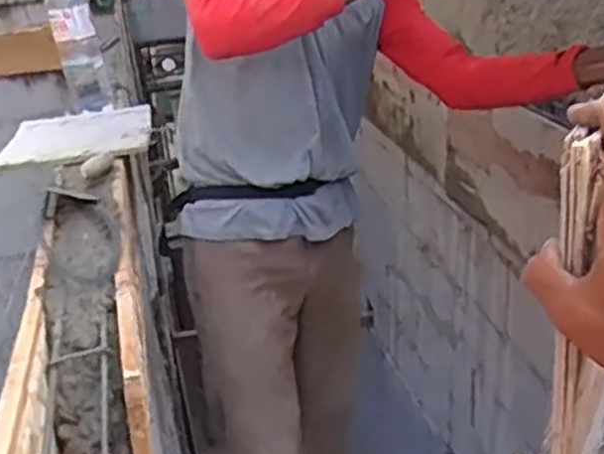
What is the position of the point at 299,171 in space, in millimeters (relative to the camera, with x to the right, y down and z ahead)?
(-5, -97, 1358)

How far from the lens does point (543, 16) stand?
1794 millimetres

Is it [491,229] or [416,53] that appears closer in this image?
[416,53]

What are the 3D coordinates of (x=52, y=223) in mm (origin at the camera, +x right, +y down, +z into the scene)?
(-381, -5, 1192)

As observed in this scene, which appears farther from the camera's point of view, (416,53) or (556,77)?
(416,53)

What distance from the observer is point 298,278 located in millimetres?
1420

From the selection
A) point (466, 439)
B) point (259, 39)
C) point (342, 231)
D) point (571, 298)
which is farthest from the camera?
point (466, 439)

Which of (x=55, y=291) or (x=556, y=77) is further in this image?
(x=556, y=77)

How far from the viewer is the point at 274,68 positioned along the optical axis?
4.214 feet

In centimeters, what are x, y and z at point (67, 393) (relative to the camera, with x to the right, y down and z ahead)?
(-26.9, 19.2, 88.6)

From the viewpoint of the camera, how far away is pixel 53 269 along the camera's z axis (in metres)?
1.04

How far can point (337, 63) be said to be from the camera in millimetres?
1378

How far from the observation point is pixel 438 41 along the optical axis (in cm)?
135.0

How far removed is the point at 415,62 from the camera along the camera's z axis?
1.37 meters

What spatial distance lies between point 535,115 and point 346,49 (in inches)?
16.90

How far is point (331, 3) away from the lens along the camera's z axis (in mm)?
1124

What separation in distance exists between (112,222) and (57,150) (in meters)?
0.39

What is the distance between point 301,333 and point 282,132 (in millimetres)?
412

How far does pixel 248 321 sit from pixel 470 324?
0.89 metres

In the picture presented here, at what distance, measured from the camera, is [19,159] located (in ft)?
4.80

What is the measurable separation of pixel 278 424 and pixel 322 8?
0.71 metres

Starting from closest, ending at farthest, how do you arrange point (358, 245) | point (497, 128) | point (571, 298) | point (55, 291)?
point (571, 298), point (55, 291), point (497, 128), point (358, 245)

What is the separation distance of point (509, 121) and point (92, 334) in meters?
1.04
